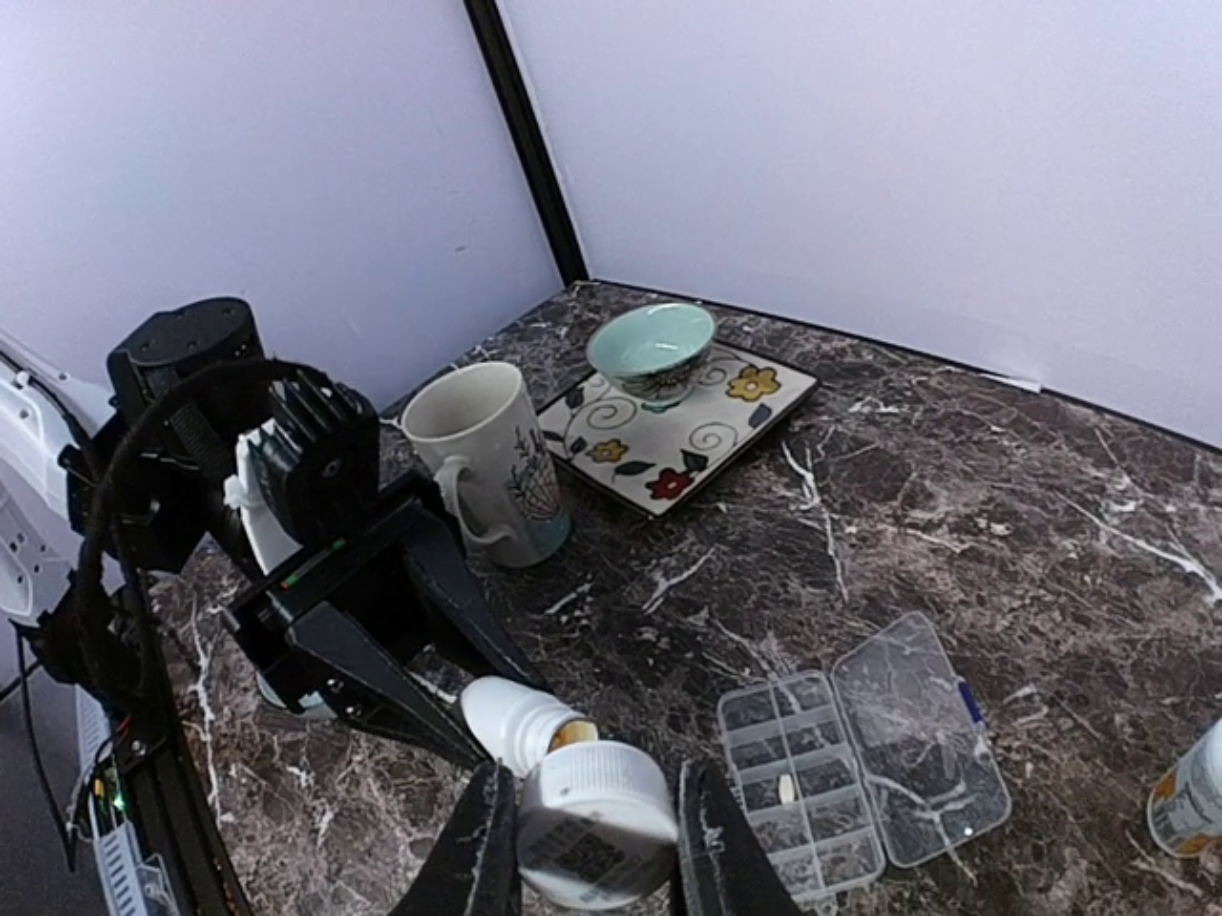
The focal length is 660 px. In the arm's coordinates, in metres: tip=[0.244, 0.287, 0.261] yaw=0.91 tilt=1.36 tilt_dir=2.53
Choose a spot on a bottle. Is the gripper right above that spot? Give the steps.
Bottle: at (596, 811)
Where the gripper would land: (595, 791)
Gap right in the image ≈ 0.003 m
Gap up in the image ≈ -0.008 m
Image right, in the arm's axes = (cos(yaw), sin(yaw)) = (cos(0.91), sin(0.91)) = (0.614, 0.790)
Image up, in the arm's axes = (-sin(yaw), cos(yaw)) = (-0.790, 0.614)
Move = gap right × image right + gap up × image up = 0.003 × (0.614, 0.790) + (-0.008) × (-0.790, 0.614) = (0.008, -0.003) m
New position = tip + move = (0.244, 0.287) + (0.008, -0.003) = (0.252, 0.284) m
Distance to move = √(0.008² + (-0.003)²) = 0.009 m
Lined up (within 0.02 m)? 0.009 < 0.02, so yes
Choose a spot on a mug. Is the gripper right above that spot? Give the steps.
Mug: at (489, 500)
Where the gripper would land: (595, 791)
Gap right in the image ≈ -0.121 m
Gap up in the image ≈ 0.294 m
Image right, in the arm's axes = (cos(yaw), sin(yaw)) = (cos(0.91), sin(0.91)) = (0.614, 0.790)
Image up, in the arm's axes = (-sin(yaw), cos(yaw)) = (-0.790, 0.614)
Move = gap right × image right + gap up × image up = -0.121 × (0.614, 0.790) + 0.294 × (-0.790, 0.614) = (-0.307, 0.085) m
New position = tip + move = (0.244, 0.287) + (-0.307, 0.085) = (-0.063, 0.372) m
Distance to move = √((-0.307)² + 0.085²) = 0.319 m
Lined up (within 0.02 m)? 0.319 ≥ 0.02, so no
